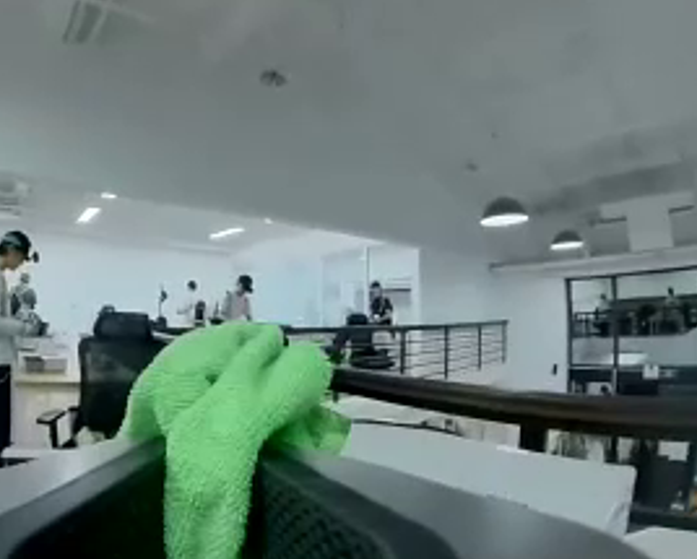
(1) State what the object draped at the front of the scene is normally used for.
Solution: It is a cloth, normally used for wiping and cleaning surfaces.
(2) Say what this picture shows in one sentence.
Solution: The picture shows a green cloth hanging over a dark edge in an office-like room with people, a black chair and a railing in the background.
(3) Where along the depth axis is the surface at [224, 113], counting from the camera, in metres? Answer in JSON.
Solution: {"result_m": 3.20}
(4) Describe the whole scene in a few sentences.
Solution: A bright green cloth is draped over a dark edge in the foreground of a large, white-walled indoor workspace. Behind it are a black office chair, a dark railing and several people, some wearing caps. Dome-shaped lamps hang from the ceiling on the right, near a dark-framed window.
